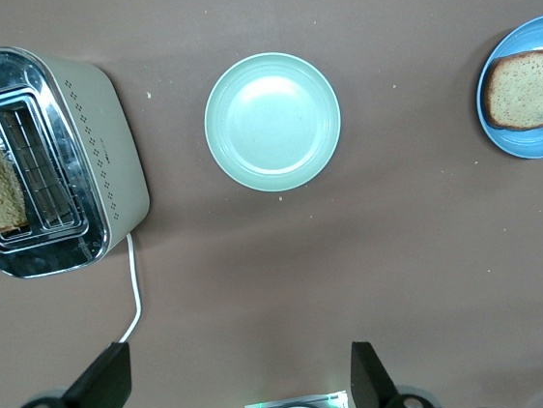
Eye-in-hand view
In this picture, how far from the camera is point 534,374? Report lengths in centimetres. 69.8 cm from the camera.
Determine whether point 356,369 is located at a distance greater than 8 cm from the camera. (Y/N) Y
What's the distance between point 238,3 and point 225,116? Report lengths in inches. Best guess: 6.2 in.
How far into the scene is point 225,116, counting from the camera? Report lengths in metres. Around 0.558 m.
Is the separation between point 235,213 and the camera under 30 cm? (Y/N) N
